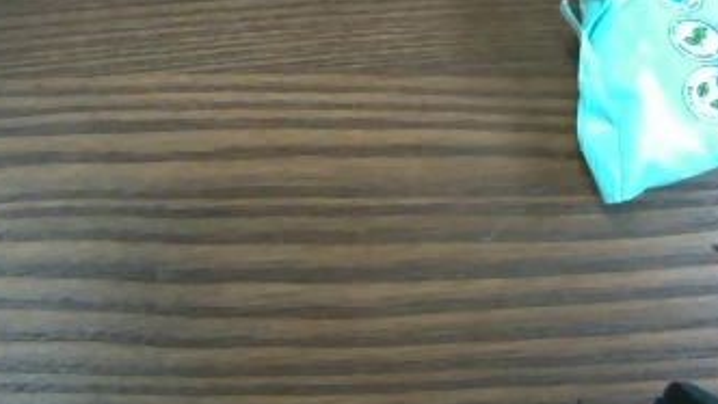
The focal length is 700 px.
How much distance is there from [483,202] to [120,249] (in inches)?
3.67

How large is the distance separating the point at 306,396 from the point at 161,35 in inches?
3.91

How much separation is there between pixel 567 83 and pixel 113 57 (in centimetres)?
12.4

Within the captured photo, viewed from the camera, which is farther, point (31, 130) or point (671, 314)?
point (671, 314)

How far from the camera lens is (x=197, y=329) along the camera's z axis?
16.6 centimetres

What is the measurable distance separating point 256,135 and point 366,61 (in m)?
0.04

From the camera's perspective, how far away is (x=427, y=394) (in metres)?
0.17

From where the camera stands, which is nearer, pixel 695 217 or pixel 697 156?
pixel 697 156

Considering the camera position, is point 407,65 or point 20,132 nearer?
point 20,132

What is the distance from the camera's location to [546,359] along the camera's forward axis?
7.14 inches

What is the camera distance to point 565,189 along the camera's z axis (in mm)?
193

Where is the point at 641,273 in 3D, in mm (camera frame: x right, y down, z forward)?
(73, 18, 192)

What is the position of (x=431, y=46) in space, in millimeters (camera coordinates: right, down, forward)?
(19, -43, 195)

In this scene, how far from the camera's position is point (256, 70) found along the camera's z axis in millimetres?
184

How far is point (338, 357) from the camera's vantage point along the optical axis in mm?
171

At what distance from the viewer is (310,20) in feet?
0.62

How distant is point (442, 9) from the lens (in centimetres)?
19.8

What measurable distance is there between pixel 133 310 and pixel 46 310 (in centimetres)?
2.0

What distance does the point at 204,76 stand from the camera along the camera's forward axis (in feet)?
0.59

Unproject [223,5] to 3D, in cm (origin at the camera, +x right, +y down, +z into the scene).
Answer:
(-3.7, -5.3, 18.6)

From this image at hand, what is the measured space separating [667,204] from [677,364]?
0.137 feet
